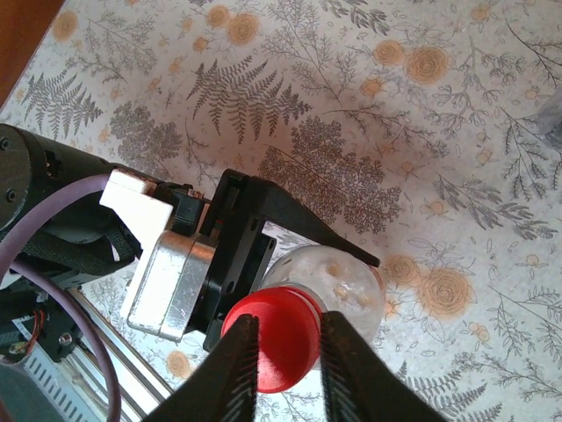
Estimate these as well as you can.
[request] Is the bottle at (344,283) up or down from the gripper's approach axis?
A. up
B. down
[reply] B
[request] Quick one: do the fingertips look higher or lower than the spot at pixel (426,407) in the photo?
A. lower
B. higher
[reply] B
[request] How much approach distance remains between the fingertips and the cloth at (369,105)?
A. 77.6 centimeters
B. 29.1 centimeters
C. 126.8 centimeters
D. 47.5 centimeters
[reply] B
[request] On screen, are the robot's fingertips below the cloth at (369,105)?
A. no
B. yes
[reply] B
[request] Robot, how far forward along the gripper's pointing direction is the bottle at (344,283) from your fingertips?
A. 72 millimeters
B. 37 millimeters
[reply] A
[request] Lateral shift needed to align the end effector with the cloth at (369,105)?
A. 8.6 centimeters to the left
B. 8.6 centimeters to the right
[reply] B
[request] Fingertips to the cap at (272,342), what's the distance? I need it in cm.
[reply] 1.2 centimeters
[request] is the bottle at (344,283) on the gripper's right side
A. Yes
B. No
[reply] A
